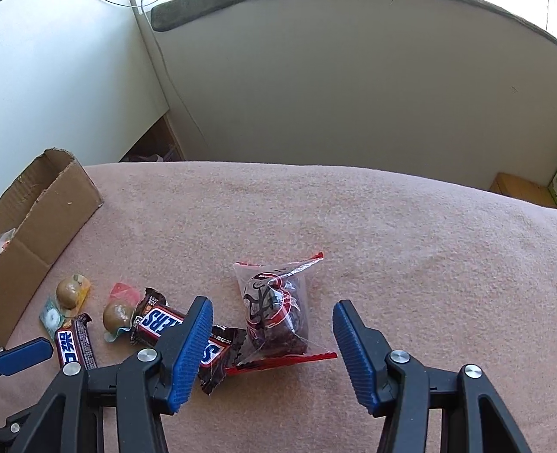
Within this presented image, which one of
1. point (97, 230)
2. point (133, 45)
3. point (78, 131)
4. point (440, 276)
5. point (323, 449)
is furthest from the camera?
point (133, 45)

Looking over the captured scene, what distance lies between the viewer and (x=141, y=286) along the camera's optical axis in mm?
178

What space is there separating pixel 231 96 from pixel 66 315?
1.970ft

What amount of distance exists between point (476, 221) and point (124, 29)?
77.8 centimetres

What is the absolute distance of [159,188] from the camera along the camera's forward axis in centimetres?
24.6

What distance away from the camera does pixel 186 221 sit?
0.212 m

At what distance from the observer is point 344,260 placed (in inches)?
6.65

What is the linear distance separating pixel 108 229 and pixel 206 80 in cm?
51.9

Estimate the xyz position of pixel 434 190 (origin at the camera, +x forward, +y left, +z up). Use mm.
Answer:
(193, -130, 31)

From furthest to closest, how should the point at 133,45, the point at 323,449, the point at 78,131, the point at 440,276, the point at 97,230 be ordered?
the point at 133,45 > the point at 78,131 > the point at 97,230 > the point at 440,276 > the point at 323,449

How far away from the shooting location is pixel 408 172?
63.8 cm

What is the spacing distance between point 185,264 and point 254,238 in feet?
0.180

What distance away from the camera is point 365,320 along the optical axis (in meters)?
0.142

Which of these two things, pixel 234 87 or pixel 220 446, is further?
pixel 234 87

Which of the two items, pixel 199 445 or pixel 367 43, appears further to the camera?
pixel 367 43

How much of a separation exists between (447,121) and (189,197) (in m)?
0.589

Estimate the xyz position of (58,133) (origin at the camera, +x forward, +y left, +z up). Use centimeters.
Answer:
(37.4, 44.0, 19.5)

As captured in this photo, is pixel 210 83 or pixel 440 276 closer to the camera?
pixel 440 276

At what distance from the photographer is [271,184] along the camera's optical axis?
0.225 m

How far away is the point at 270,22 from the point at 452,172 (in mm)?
577

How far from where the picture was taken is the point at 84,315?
15.5 centimetres

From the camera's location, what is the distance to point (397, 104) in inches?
20.17

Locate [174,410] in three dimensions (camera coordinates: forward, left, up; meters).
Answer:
(0.060, 0.030, -0.054)
